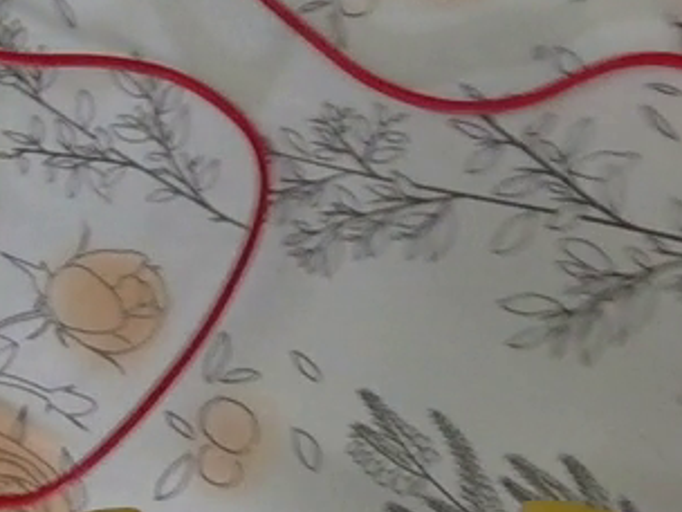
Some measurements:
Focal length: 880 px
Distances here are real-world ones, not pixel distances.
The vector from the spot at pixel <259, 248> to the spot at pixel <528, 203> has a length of 3.8 centimeters.
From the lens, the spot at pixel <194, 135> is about 12.7 centimeters away.
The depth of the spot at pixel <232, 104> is 12.5 centimeters.
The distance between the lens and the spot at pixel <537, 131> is 11.8 centimeters.
